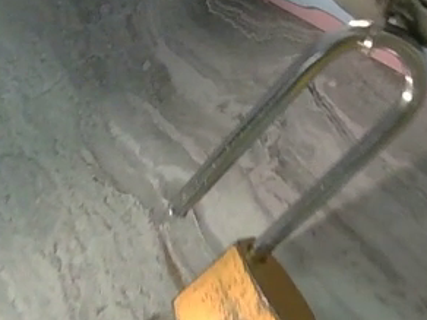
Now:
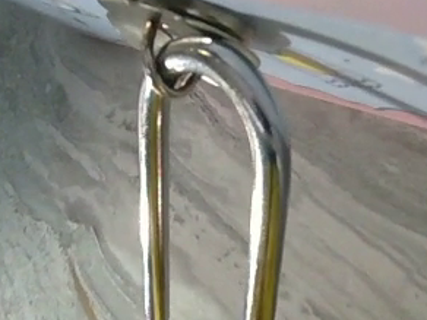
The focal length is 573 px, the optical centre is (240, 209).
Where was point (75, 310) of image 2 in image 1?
[163, 284]
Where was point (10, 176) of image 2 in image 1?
[90, 143]
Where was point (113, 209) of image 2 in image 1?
[218, 195]
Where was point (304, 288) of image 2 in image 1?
[421, 290]
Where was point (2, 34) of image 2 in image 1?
out of view
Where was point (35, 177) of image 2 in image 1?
[123, 150]
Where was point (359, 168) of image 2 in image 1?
out of view
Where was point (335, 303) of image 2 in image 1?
out of view
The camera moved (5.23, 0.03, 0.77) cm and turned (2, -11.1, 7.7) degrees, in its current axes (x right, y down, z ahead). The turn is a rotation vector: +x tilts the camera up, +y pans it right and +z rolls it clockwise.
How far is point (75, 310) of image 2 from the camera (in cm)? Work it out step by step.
Match in image 1: (163, 284)
Lens distortion: small
Without the rotation = (163, 284) rotated by (-2, 11.1, -7.7) degrees = (286, 306)
Disparity in x = 286 - 75 = 211 px
Pixels from centre = 286 - 240 = 46 px
Depth = (focal length * move right - pixels from centre * move ahead) / disparity = (573 * 5.23 - 46 * 0.77) / 211 = (2996.79 - 35.42) / 211 = 2961.37 / 211 = 14.0 cm
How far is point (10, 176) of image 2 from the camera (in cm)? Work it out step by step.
Match in image 1: (90, 143)
Lens distortion: small
Without the rotation = (90, 143) rotated by (-2, 11.1, -7.7) degrees = (198, 178)
Disparity in x = 198 - 10 = 188 px
Pixels from centre = 198 - 240 = -42 px
Depth = (focal length * move right - pixels from centre * move ahead) / disparity = (573 * 5.23 - (-42) * 0.77) / 188 = (2996.79 - (-32.34)) / 188 = 3029.13 / 188 = 16.1 cm
